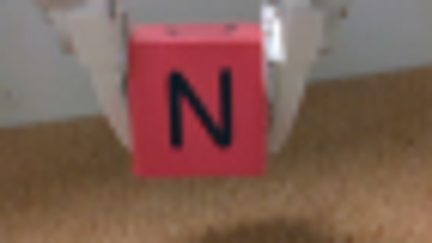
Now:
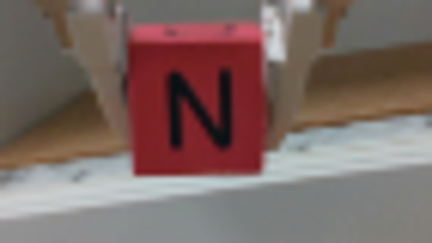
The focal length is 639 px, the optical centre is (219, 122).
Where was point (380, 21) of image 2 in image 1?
[363, 42]
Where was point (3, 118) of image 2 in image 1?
out of view
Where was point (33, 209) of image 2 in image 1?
out of view
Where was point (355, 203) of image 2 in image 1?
out of view
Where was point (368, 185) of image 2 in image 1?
out of view
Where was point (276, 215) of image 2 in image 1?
out of view
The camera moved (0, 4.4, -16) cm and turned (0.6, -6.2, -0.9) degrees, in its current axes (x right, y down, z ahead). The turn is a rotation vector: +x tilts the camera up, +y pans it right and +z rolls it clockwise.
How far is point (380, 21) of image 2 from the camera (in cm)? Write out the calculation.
Match in image 1: (363, 42)
Lens distortion: small
With the camera's turn undone = (363, 42) rotated by (-0.6, 6.2, 0.9) degrees = (439, 49)
Parallax in x = 439 - 380 = 59 px
Pixels from centre = 439 - 219 = 220 px
Depth = (focal length × move right - pixels from centre × move ahead) / parallax = (639 × 0 - 220 × (-16)) / 59 = (0 - (-3520)) / 59 = 3520 / 59 = 59.7 cm
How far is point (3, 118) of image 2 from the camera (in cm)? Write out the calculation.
Match in image 1: out of view, so can't triangulate
Estimated depth ≈ 38.8 cm
